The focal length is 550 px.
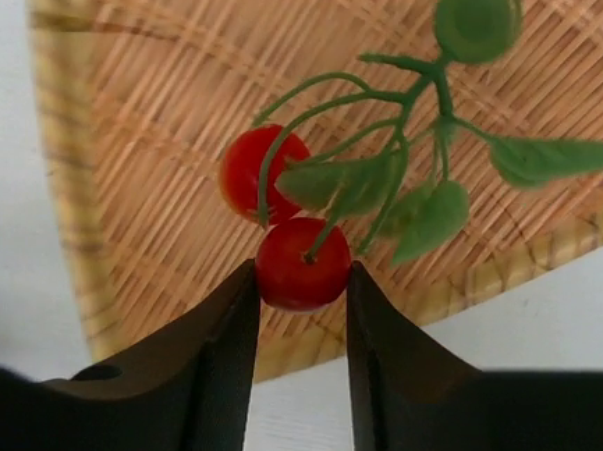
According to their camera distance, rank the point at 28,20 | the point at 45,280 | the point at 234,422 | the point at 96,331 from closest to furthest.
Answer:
the point at 234,422, the point at 28,20, the point at 96,331, the point at 45,280

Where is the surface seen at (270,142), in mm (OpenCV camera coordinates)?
(-8, -23, 151)

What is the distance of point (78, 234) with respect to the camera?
18.9cm

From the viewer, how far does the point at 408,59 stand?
0.176 metres

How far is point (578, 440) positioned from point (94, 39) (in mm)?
181

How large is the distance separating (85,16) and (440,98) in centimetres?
11.6

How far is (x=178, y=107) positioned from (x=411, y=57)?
0.082 m

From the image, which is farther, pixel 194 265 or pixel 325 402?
pixel 325 402

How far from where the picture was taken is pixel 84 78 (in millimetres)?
178

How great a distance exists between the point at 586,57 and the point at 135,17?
5.66 inches

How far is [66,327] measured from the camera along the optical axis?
0.892 feet

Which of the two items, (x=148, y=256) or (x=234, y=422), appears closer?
(x=234, y=422)

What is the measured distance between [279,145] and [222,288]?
47 millimetres

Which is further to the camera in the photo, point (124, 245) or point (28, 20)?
point (124, 245)

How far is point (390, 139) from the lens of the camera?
17.0cm

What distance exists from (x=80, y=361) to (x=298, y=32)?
201 mm

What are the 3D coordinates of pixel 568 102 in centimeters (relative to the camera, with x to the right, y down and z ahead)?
(8.7, -4.0, 17.2)

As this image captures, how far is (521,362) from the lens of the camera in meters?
0.248

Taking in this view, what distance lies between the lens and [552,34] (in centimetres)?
16.5

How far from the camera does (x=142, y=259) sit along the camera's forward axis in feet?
0.661

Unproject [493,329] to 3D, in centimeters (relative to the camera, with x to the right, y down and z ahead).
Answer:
(8.6, 4.7, 24.1)

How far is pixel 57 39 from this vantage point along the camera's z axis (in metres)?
0.169

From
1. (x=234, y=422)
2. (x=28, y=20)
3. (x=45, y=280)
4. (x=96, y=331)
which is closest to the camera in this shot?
(x=234, y=422)
